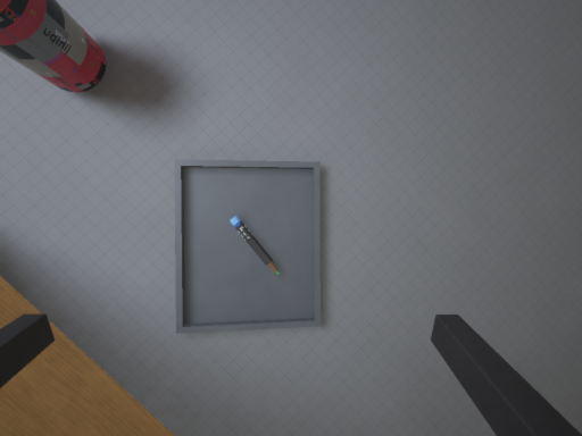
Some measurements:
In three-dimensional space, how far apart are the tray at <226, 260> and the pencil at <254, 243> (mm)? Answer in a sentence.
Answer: As the crow flies, the tray at <226, 260> to the pencil at <254, 243> is 40 mm.
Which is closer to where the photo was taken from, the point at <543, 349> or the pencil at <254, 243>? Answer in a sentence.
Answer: Of the point at <543, 349> and the pencil at <254, 243>, the shallower in depth is the pencil at <254, 243>.
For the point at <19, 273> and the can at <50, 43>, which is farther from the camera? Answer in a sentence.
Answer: As for the point at <19, 273> and the can at <50, 43>, the farther away is the point at <19, 273>.
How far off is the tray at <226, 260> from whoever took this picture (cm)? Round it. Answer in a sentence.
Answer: The estimated depth of the tray at <226, 260> from the camera is 31 cm.
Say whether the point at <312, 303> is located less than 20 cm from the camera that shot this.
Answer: no
